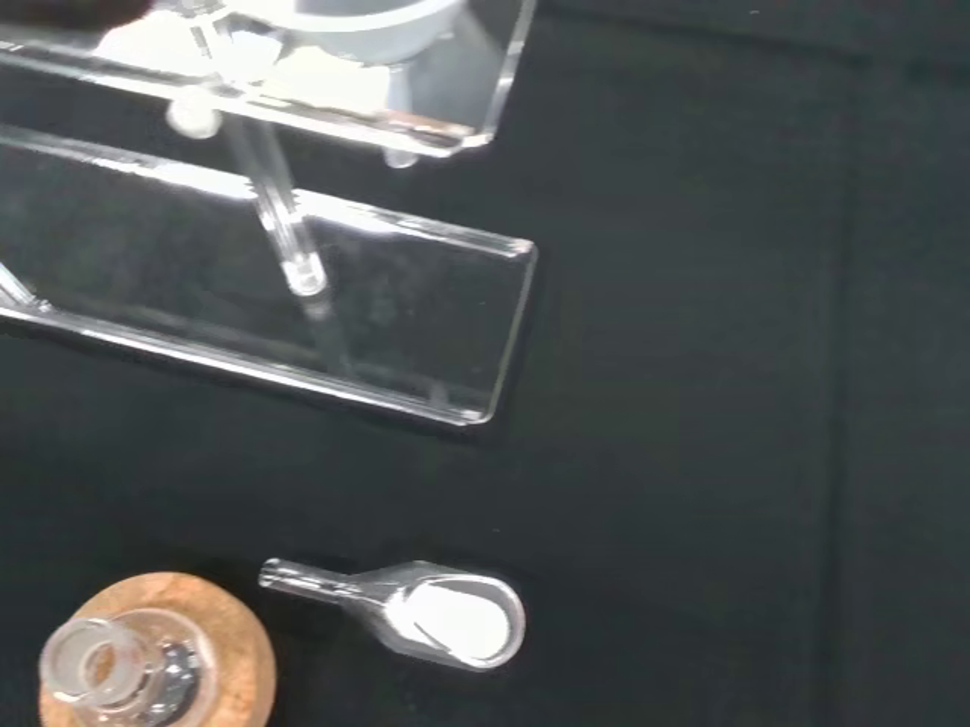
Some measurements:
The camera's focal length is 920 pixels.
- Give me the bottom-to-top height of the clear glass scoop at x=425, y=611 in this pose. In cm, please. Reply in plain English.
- As it sits, the clear glass scoop at x=425, y=611 is 2 centimetres tall.
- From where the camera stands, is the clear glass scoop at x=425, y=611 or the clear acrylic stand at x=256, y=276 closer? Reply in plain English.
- Weighing the clear glass scoop at x=425, y=611 against the clear acrylic stand at x=256, y=276 for camera distance, the nearer is the clear glass scoop.
